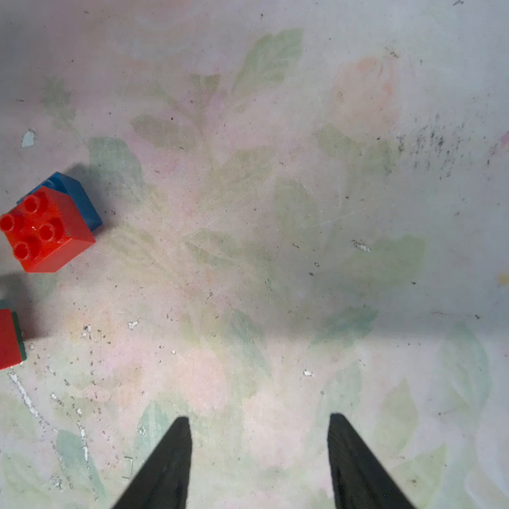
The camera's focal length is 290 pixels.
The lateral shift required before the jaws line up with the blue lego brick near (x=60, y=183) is 12 centimetres left.
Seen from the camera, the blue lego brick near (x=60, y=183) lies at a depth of 17 centimetres.
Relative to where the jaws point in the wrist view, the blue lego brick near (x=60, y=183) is 5 centimetres up.
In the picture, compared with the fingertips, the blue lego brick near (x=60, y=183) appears higher.
